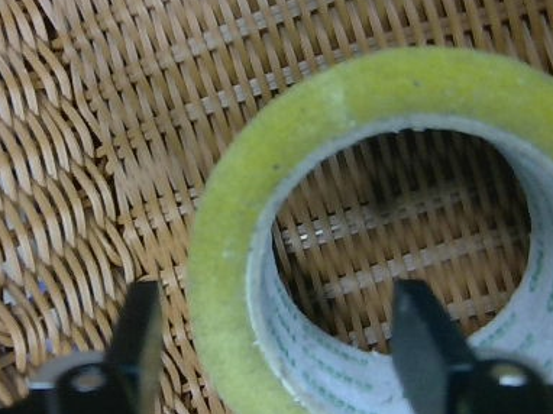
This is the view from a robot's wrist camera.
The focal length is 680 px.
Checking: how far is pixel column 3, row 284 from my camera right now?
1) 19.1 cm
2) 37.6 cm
1

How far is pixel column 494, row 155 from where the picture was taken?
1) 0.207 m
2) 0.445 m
1

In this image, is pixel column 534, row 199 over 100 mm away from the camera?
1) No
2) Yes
2

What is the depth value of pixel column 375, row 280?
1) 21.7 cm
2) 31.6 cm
1

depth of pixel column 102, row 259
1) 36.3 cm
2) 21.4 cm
2

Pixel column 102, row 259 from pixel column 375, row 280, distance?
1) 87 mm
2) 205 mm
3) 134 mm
1

